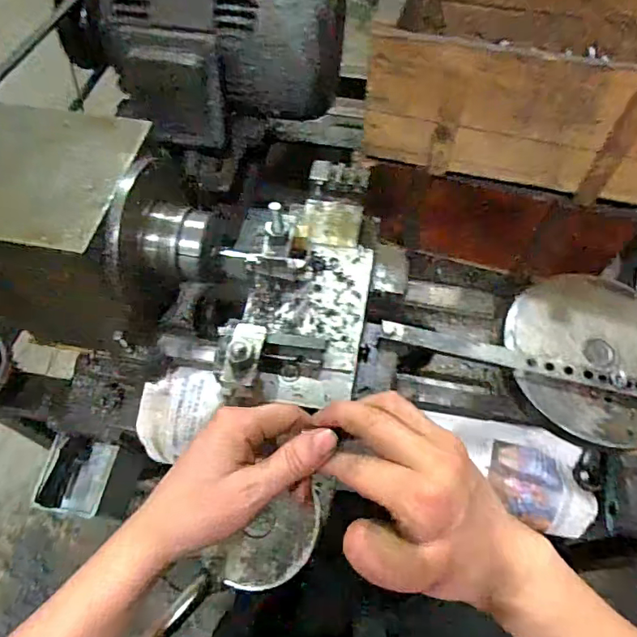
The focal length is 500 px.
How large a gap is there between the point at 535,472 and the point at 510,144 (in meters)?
0.366

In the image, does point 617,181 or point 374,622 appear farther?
point 617,181

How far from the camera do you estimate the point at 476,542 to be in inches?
10.17

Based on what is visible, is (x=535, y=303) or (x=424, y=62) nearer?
(x=424, y=62)

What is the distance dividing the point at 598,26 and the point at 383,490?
2.186 feet

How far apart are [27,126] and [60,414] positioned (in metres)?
0.354

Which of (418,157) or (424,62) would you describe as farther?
(418,157)

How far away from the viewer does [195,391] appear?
0.624 m

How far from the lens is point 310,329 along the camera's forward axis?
471 mm

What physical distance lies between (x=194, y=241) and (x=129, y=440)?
0.348m

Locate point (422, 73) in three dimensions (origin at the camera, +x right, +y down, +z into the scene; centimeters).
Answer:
(10.4, -24.6, 50.3)

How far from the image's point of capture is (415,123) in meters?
0.553

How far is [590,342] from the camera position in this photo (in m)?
0.522

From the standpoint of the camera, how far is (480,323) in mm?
585

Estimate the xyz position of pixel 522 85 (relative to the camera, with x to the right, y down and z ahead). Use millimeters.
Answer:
(197, -226, 485)

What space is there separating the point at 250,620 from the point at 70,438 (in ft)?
1.053

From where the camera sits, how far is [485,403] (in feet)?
1.698

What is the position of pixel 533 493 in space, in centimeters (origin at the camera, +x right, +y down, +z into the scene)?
(24.5, 19.9, 57.1)

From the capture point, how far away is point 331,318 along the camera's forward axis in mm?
477

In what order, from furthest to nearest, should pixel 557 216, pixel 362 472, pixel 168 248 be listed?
pixel 557 216 → pixel 168 248 → pixel 362 472

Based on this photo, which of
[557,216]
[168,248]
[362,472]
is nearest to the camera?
[362,472]

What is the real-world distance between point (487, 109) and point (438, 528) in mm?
436

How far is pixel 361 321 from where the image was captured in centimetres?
47.1
